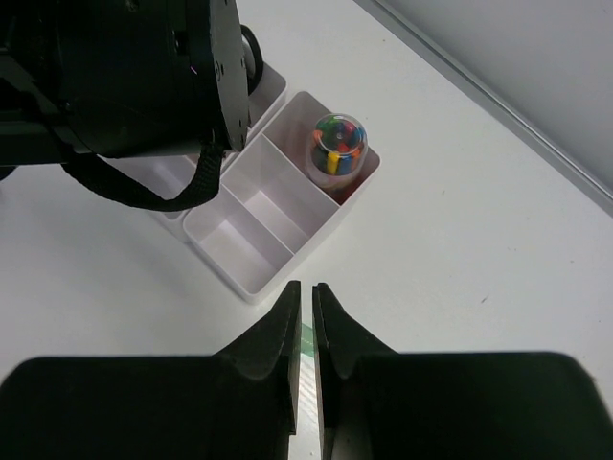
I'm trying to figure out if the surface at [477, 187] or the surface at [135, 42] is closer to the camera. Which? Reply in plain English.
The surface at [135, 42] is in front.

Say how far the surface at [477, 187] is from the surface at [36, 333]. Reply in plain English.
Around 0.501 m.

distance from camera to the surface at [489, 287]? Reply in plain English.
Depth: 0.429 m.

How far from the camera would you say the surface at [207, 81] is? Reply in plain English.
Its depth is about 0.102 m.

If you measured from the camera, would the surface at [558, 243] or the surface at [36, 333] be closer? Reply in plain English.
The surface at [36, 333], by the look of it.

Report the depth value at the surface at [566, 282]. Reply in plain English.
Approximately 0.446 m.

